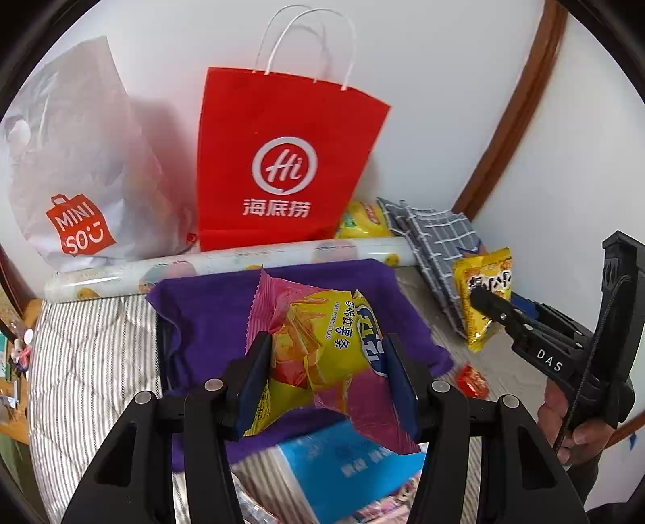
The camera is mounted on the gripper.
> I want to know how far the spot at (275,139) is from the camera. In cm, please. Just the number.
26.2
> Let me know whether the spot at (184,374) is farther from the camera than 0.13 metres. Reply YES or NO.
YES.
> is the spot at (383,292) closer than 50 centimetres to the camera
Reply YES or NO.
YES.
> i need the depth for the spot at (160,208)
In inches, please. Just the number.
10.5
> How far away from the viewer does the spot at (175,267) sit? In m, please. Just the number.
0.269
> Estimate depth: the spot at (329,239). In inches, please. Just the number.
15.7
